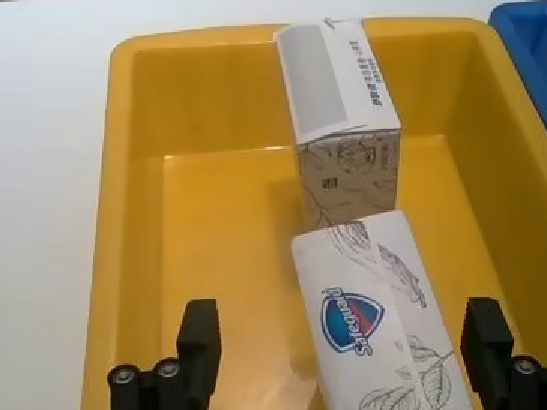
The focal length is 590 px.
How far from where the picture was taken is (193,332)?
0.165 m

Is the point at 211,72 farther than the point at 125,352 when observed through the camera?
Yes

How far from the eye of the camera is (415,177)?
0.329 meters

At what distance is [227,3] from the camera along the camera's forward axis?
40.1 centimetres

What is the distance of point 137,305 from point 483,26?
218 mm

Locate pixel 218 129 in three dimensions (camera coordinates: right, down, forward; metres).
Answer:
(-0.029, -0.040, 0.329)

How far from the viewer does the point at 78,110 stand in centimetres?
34.8

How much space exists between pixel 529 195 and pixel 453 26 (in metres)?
0.104

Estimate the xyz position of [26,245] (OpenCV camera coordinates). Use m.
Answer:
(-0.121, 0.020, 0.298)

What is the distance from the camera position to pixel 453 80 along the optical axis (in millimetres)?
320

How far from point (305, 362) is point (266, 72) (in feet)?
0.473

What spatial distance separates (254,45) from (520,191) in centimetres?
14.1

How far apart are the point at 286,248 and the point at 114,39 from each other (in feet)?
0.574

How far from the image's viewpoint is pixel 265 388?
253 millimetres

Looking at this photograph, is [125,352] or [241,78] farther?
[241,78]

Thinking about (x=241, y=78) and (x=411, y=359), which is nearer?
(x=411, y=359)

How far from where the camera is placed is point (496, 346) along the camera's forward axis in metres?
0.156

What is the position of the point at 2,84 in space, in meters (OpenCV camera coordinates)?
(-0.153, -0.067, 0.354)

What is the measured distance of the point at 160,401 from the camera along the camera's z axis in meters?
0.146

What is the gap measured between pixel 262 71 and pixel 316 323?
174 mm

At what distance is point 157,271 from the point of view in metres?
0.283

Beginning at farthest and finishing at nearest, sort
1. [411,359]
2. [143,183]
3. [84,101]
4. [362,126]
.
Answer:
[84,101]
[143,183]
[362,126]
[411,359]

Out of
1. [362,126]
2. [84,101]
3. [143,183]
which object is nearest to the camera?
[362,126]
